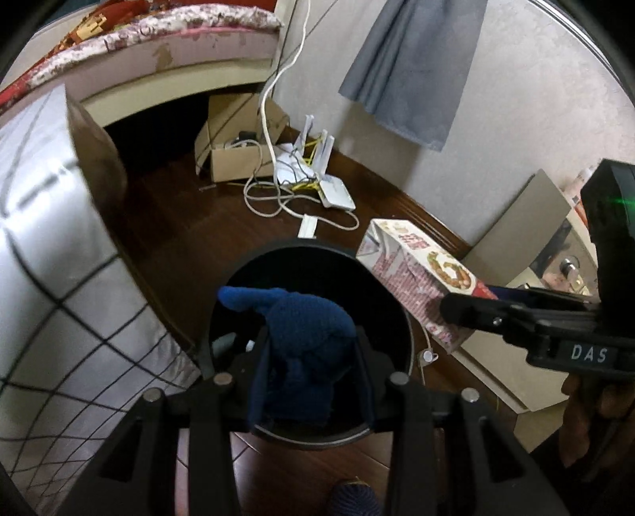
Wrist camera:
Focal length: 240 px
(1) From the camera, how far is the dark blue knitted cloth at (301, 329) (mm)? Tell me briefly.
Solution: That's 104 mm.
(2) So is point (354, 448) further from the camera than 200 mm, would you say? True or false?
Solution: True
(3) As seen in the photo, which lies farther from the camera: point (380, 74) or point (285, 169)? Tell me briefly.
Solution: Point (285, 169) lies farther out.
(4) What distance is there between point (380, 74) and the dark blue knitted cloth at (301, 329) (mm)? Tell me briefly.
Solution: Straight line: 615 mm.
(5) From the camera's point of view, which is nearer: point (169, 83) or point (420, 289)? Tell me briefly.
Solution: It looks like point (420, 289) is nearer.
